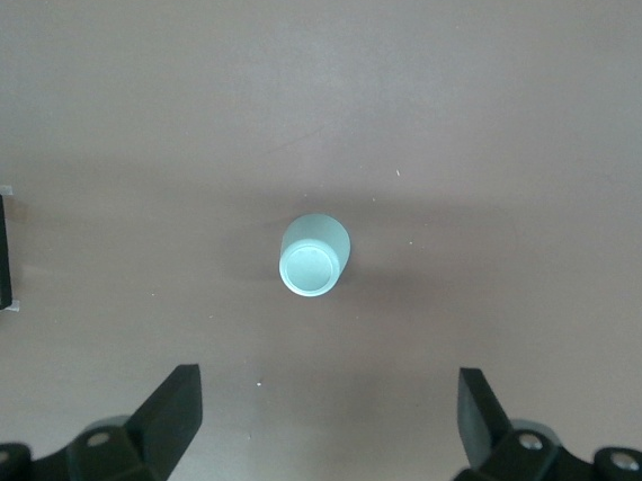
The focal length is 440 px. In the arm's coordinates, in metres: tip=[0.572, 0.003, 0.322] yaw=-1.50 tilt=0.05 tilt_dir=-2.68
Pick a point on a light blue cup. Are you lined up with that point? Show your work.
Light blue cup: pixel (317, 242)
Going straight down, the gripper lands at: (345, 226)
Offset right in the picture ≈ -0.025 m
Offset up in the picture ≈ 0.000 m
Picture right, in the arm's axes = (cos(yaw), sin(yaw)) = (cos(-1.50), sin(-1.50)) = (0.071, -0.997)
Picture up, in the arm's axes = (-sin(yaw), cos(yaw)) = (0.997, 0.071)
Move = offset right × picture right + offset up × picture up = -0.025 × (0.071, -0.997) + 0.000 × (0.997, 0.071) = (-0.002, 0.025) m
Target = tip + move = (0.572, 0.003) + (-0.002, 0.025) = (0.570, 0.028) m
Distance to move = √((-0.002)² + 0.025²) = 0.025 m
Lined up (within 0.02 m)? 0.025 ≥ 0.02, so no
